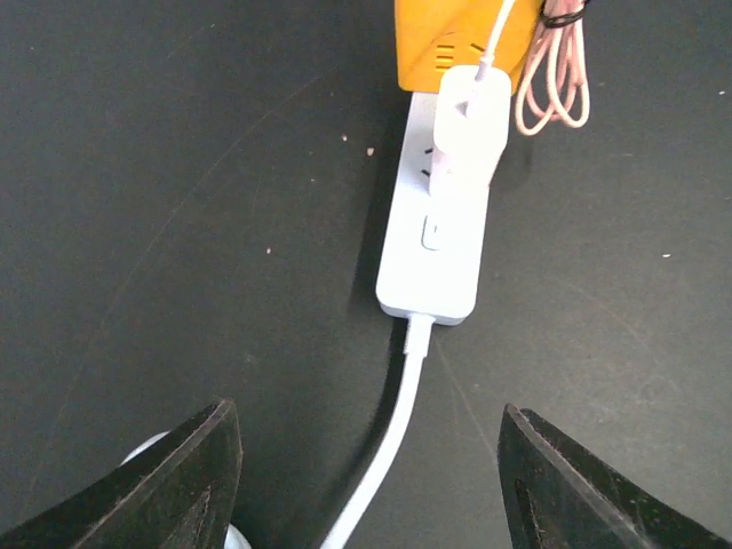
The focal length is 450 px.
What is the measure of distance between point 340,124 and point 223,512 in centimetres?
21.8

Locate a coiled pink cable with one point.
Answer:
(554, 69)

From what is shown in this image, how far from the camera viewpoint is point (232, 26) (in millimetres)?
290

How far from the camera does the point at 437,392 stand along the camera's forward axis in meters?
0.21

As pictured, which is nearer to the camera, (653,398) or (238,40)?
(653,398)

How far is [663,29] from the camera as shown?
263 mm

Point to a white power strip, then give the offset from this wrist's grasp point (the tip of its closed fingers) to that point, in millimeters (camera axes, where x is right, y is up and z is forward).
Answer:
(440,245), offset (33, 48, 106)

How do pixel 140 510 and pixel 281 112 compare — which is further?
pixel 281 112

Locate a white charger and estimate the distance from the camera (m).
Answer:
(469,137), 0.173 m

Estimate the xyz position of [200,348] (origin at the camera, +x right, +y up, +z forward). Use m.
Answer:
(-0.084, -0.036, 0.226)

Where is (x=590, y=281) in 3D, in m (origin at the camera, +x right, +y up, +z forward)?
(0.111, -0.002, 0.221)

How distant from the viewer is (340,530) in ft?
0.60

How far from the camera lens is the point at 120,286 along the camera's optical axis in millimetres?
240

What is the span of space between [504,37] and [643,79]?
11.9 cm

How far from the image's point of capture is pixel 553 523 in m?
0.08

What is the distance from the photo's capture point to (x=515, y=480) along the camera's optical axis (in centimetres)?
9.0

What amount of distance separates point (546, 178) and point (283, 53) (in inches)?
6.99

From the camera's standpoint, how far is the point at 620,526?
5.8 centimetres

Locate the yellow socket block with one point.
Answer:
(453,46)

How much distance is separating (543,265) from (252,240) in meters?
0.15

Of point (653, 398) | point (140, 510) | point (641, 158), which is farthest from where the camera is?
point (641, 158)
